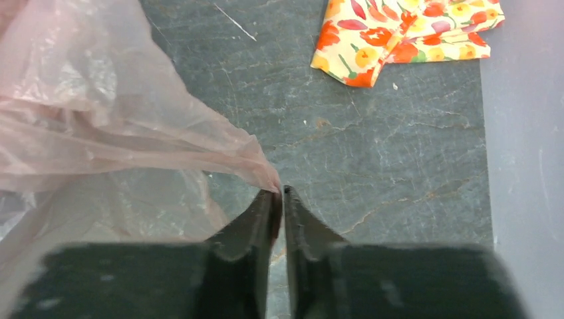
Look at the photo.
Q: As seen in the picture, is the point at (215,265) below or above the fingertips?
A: below
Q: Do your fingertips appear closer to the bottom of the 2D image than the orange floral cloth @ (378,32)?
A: yes
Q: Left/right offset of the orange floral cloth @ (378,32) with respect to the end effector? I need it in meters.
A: 0.121 meters right
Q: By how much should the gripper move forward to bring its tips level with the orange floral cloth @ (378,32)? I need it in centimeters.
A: 25.9 centimeters
